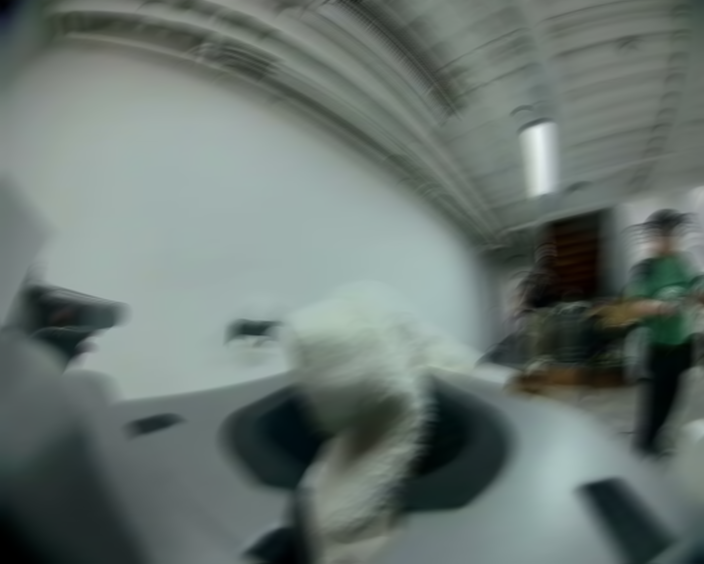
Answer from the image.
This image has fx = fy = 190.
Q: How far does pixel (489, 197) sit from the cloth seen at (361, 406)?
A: 3338 millimetres
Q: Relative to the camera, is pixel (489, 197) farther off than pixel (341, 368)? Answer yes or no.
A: yes
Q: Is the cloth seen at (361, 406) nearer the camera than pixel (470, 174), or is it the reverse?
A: the cloth seen at (361, 406)
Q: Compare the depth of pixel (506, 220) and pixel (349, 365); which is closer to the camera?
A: pixel (349, 365)
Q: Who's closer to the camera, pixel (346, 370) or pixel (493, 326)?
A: pixel (346, 370)
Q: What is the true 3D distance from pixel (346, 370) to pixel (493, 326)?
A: 4917 millimetres
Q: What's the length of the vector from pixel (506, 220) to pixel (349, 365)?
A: 3989 millimetres
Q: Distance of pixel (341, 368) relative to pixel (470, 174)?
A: 2802 millimetres
